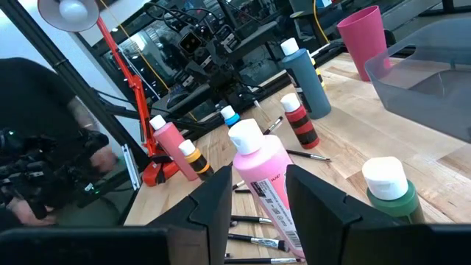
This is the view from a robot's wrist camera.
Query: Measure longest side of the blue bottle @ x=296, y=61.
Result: ~16.6 cm
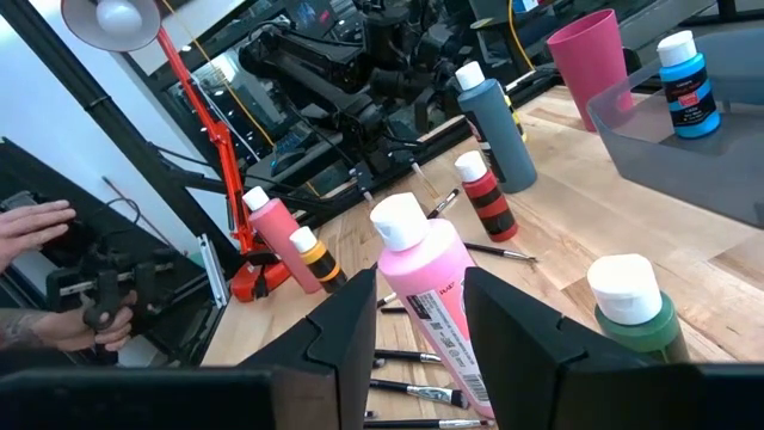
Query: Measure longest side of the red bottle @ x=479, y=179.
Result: ~10.6 cm
